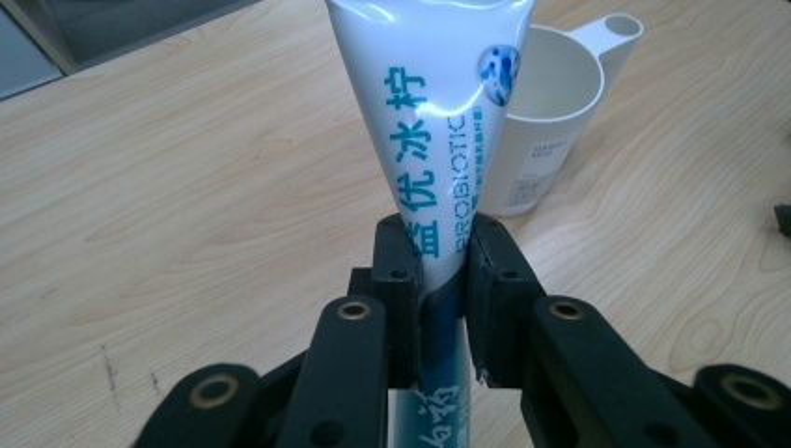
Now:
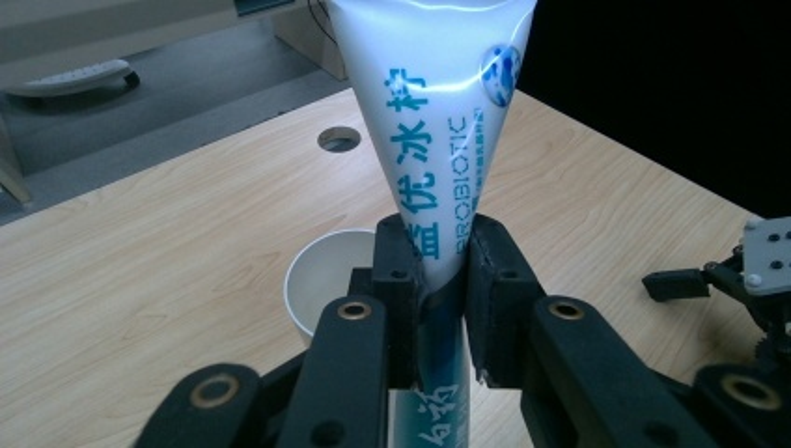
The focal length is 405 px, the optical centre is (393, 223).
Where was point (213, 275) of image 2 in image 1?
[331, 106]
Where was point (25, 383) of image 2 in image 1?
[174, 191]
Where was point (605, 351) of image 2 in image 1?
on the gripper
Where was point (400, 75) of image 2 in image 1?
moved
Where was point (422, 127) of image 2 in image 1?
moved
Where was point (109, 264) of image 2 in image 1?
[225, 94]
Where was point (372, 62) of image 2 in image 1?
moved
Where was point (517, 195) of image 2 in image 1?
[643, 40]
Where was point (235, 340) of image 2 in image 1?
[365, 163]
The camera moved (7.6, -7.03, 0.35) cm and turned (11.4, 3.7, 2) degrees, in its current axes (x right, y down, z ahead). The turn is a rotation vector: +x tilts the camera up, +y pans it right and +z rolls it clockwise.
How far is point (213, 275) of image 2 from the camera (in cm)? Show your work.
In image 1: (331, 106)
Lens distortion: small
Corrected for the turn = (331, 106) rotated by (-11.4, -3.7, -2) degrees = (304, 191)
Parallax in x = 304 - 213 = 91 px
Pixels from centre = 304 - 393 = -89 px
Depth = (focal length * move right - pixels from centre * move ahead) / parallax = (405 * 7.6 - (-89) * 0.35) / 91 = (3078 - (-31.15)) / 91 = 3109.15 / 91 = 34.2 cm
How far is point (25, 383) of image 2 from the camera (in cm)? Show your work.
In image 1: (174, 191)
Lens distortion: small
Corrected for the turn = (174, 191) rotated by (-11.4, -3.7, -2) degrees = (138, 281)
Parallax in x = 138 - 25 = 113 px
Pixels from centre = 138 - 393 = -255 px
Depth = (focal length * move right - pixels from centre * move ahead) / parallax = (405 * 7.6 - (-255) * 0.35) / 113 = (3078 - (-89.25)) / 113 = 3167.25 / 113 = 28.0 cm
